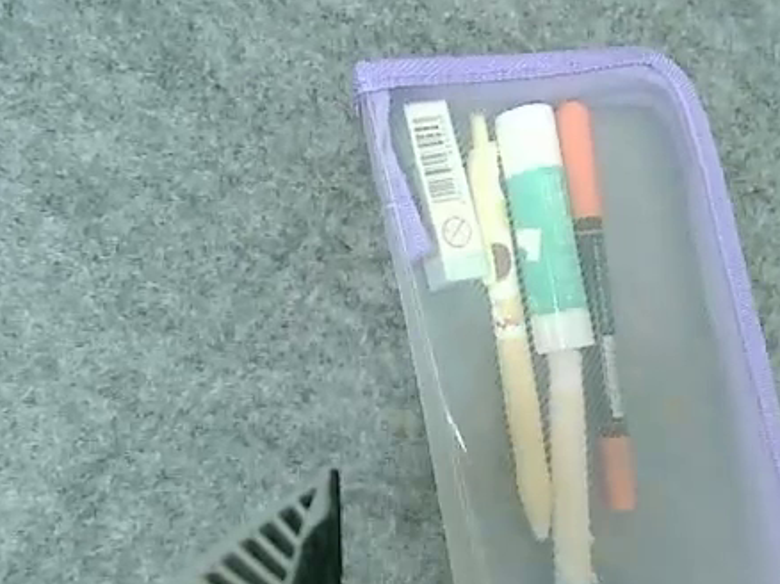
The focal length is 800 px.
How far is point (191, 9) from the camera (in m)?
0.255
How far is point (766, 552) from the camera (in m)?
0.293
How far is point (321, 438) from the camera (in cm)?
25.7
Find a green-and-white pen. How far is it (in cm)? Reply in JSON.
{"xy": [547, 243], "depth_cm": 27.4}
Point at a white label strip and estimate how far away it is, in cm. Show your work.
Position in the image: (446, 207)
Edges: (424, 103), (468, 279)
Size in pixels = sqrt((468 - 424)**2 + (279 - 103)**2) = 181 px
True size ~ 6.1 cm
Depth = focal length * true size / size in pixels = 800 * 6.1 / 181 = 27.0 cm
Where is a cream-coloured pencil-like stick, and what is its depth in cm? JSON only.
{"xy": [515, 394], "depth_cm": 27.2}
